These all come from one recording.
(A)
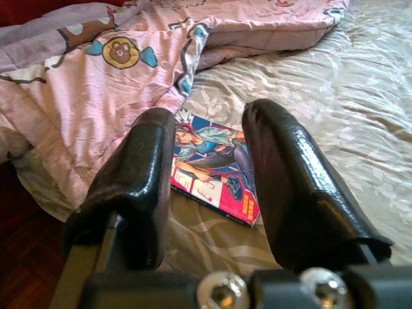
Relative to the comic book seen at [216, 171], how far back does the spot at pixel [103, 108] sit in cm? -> 7.1 centimetres
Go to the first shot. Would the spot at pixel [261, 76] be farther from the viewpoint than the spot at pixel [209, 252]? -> yep
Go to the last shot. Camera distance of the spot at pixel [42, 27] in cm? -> 60.3 centimetres
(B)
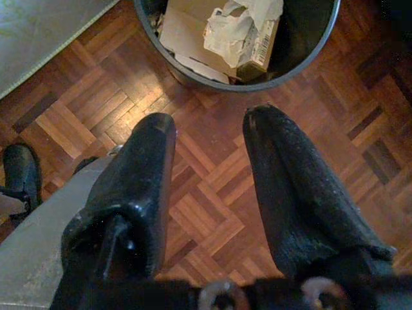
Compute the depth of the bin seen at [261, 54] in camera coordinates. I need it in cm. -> 46.1 centimetres
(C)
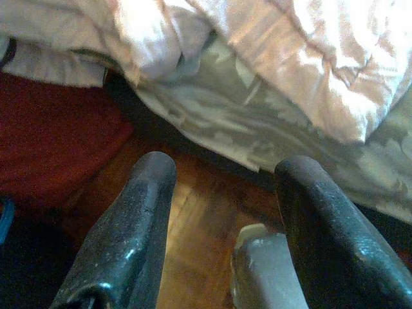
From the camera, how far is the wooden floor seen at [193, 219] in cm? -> 61.3 centimetres
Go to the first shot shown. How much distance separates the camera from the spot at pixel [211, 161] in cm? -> 40.2 centimetres
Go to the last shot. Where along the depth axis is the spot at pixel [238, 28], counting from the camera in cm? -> 25.1 centimetres
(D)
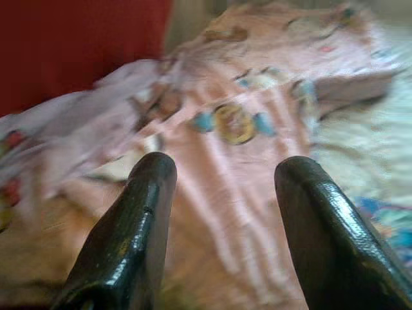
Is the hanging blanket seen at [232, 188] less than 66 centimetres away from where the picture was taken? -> yep
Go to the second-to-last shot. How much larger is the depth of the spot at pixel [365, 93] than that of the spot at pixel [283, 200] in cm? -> 12.9 centimetres
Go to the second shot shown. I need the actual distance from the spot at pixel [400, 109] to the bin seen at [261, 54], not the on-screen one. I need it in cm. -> 51.5 centimetres
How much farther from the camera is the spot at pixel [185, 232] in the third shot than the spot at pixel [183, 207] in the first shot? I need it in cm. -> 23.9 centimetres
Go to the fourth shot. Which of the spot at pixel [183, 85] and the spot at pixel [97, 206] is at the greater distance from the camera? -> the spot at pixel [183, 85]
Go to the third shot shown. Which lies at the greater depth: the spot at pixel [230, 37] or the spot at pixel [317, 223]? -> the spot at pixel [230, 37]
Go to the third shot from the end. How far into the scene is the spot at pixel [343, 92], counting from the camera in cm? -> 69.2 centimetres
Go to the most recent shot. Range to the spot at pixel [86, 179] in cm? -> 33.9 centimetres
